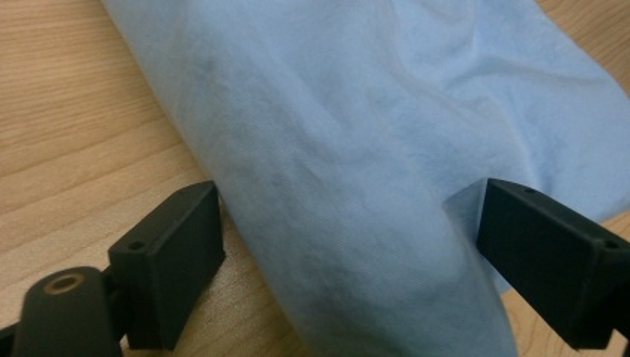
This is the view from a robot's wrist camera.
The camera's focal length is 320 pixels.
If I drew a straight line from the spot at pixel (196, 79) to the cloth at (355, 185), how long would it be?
4.5 cm
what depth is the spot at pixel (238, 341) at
9.2 cm
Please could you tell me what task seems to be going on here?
Handling a blue cloth, perhaps folding or picking it up
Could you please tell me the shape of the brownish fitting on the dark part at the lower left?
Round, like a ring
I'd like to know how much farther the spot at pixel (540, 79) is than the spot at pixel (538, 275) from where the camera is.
5.3 cm
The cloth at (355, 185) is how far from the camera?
7.0 cm
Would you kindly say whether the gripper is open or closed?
Open
